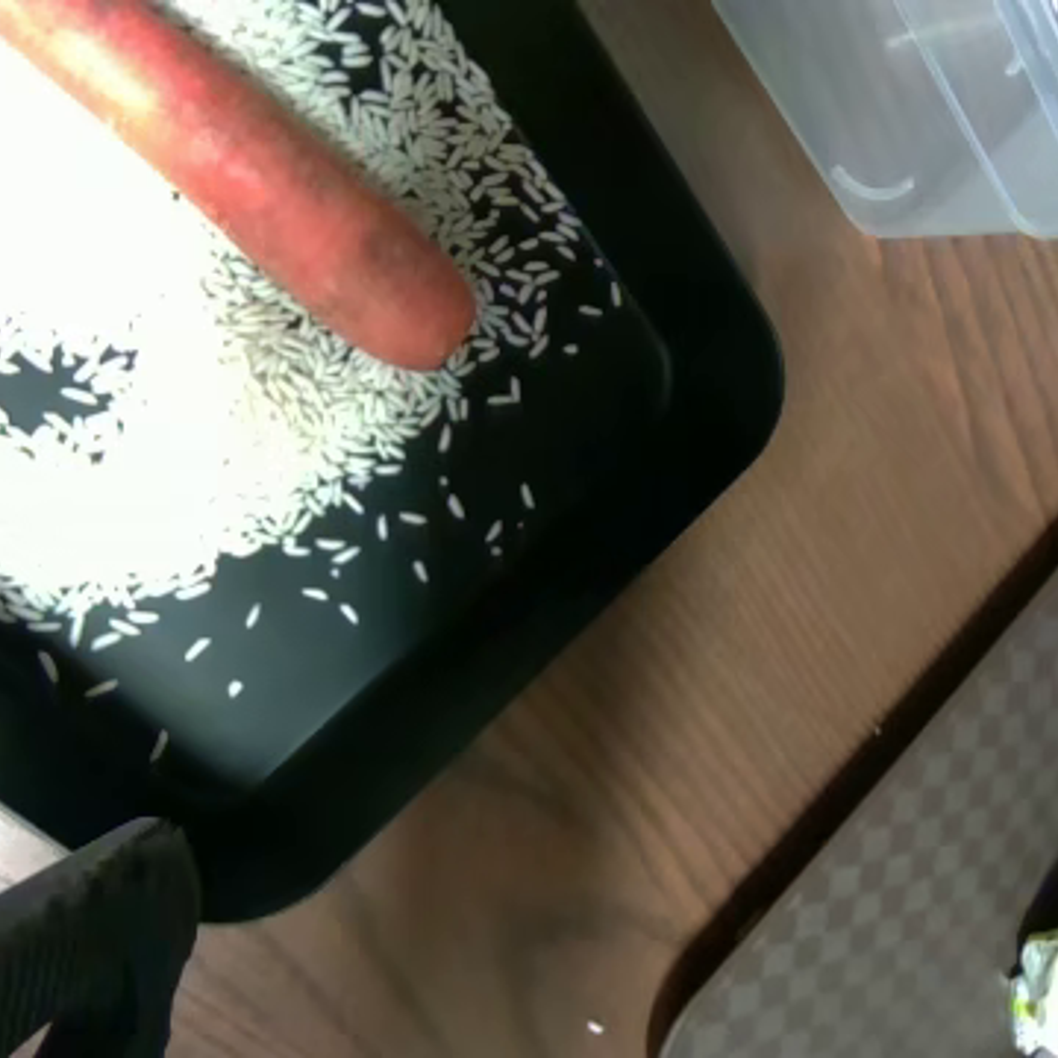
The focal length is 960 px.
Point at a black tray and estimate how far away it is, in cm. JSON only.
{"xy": [292, 768], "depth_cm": 23.2}
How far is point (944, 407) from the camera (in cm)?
32.0
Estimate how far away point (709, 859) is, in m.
0.308
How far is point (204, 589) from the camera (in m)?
0.218
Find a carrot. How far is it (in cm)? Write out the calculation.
Position in the image: (213, 130)
Edges: (190, 198), (278, 100)
Apparent size = √((278 − 190)² + (198 − 100)²) = 132 px
True size ≈ 2.7 cm
Distance from the camera = focal length × true size ÷ apparent size = 960 × 2.7 ÷ 132 = 19.6 cm
